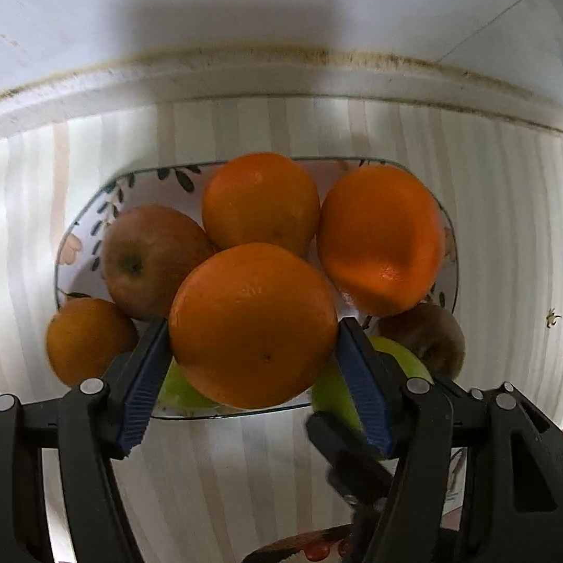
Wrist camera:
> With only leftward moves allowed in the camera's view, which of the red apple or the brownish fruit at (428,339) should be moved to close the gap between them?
The brownish fruit
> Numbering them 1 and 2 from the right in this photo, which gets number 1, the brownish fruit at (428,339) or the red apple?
The brownish fruit
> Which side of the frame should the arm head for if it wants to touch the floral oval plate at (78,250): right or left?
Left
